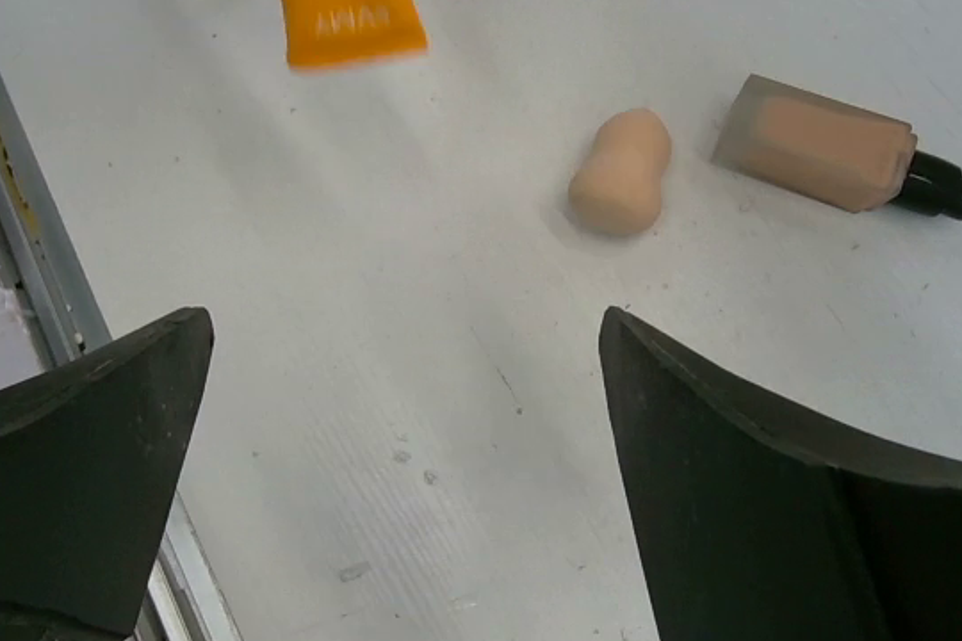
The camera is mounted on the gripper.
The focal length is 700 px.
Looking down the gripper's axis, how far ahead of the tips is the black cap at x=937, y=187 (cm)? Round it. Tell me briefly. 11 cm ahead.
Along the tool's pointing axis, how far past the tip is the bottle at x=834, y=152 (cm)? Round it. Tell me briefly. 12 cm or so.
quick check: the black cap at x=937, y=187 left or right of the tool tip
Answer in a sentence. I'd say right.
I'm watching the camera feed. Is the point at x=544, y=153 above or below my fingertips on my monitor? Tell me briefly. In the image, the point at x=544, y=153 is above the fingertips.
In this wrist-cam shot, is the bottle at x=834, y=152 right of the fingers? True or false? True
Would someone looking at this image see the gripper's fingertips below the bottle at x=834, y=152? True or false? True.
